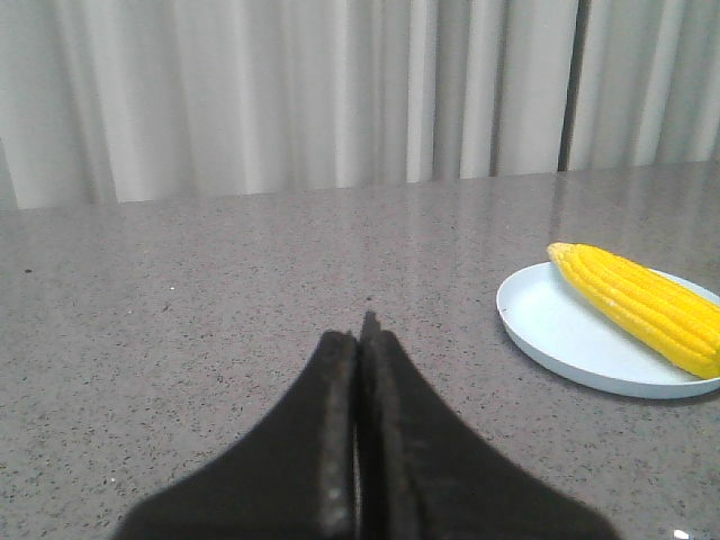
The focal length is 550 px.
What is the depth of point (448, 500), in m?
0.062
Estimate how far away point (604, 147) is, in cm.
88.4
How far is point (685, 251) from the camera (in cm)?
58.4
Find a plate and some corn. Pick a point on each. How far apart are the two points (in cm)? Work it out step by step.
Plate: pixel (556, 326), depth ≈ 44.5 cm
Corn: pixel (660, 312), depth ≈ 39.6 cm
Difference in the image plane ≈ 5.9 cm
Depth difference = 44.5 - 39.6 = 4.9 cm
Straight-line distance = √(difference in the image plane² + depth difference²) = √(5.9² + 4.9²) = 7.7 cm
